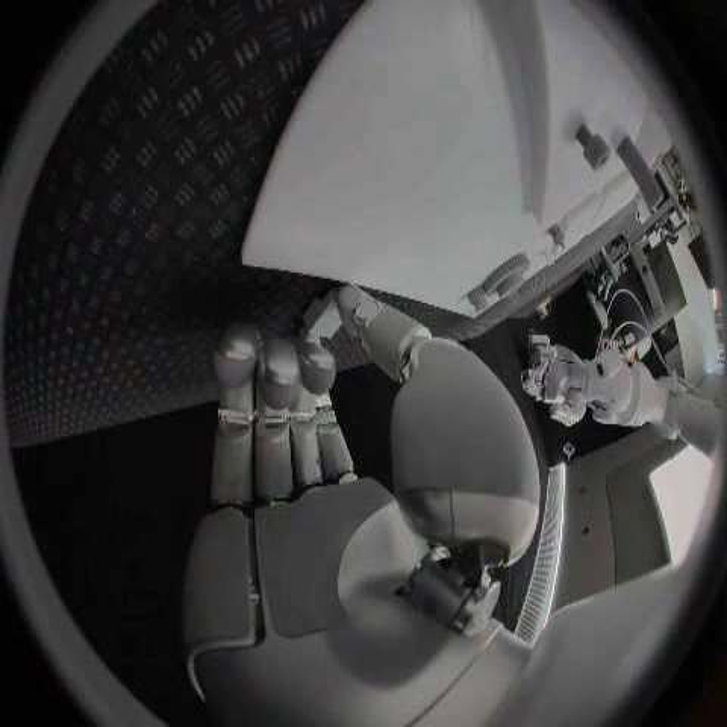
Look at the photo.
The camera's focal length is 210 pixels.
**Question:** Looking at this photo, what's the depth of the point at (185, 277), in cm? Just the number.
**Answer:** 6.8

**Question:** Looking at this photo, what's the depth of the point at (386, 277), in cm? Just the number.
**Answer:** 12.8

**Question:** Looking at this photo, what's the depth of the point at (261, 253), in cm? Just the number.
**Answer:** 7.5

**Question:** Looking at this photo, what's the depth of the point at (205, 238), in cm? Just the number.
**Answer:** 6.1

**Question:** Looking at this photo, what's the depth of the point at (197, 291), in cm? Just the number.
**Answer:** 7.8

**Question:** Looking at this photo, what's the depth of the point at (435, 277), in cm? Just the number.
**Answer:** 15.2

